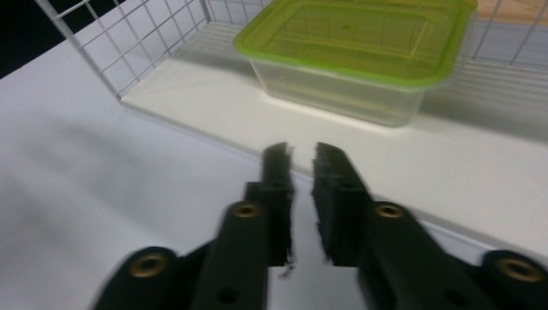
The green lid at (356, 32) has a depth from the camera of 10 in.
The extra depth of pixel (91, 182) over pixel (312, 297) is 3 in.
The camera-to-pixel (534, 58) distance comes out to 9 in.
